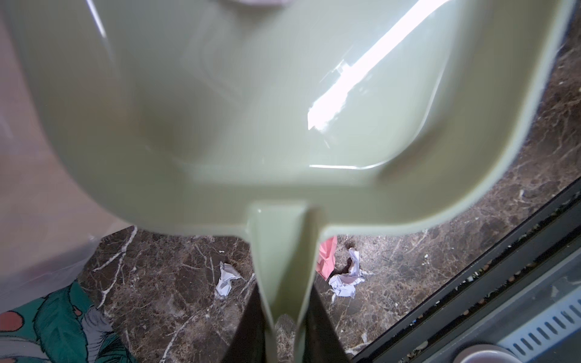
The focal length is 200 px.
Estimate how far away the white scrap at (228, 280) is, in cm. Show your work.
Actual span ≈ 5.0 cm
Endpoints: (226, 295), (231, 265)
Span in the image = √((231 − 226)² + (295 − 265)²) = 30 px
Distance = focal length × actual span ÷ span in the image = 200 × 5.0 ÷ 30 = 33.3 cm
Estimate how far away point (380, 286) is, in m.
0.30
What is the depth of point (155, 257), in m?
0.37
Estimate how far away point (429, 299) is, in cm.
28.5
